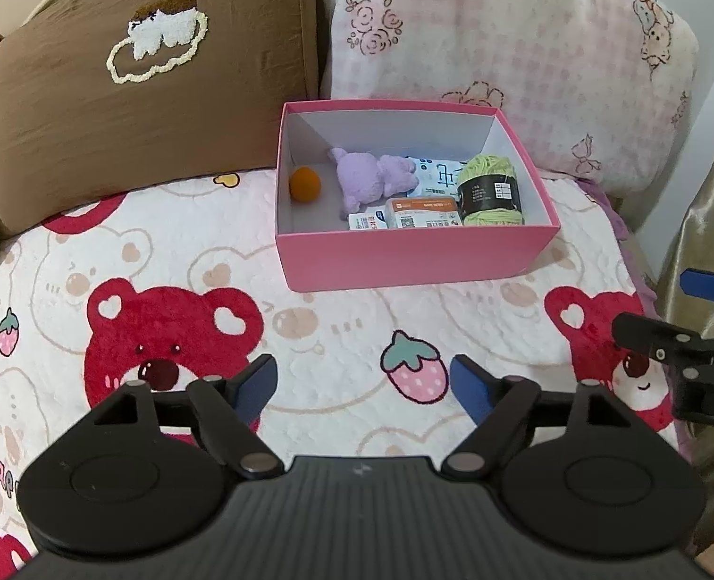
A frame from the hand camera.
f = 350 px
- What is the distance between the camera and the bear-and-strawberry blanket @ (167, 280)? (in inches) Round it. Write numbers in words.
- fifteen inches
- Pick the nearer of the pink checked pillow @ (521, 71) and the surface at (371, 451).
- the surface at (371, 451)
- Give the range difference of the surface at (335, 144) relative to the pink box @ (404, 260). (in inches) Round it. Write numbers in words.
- four inches
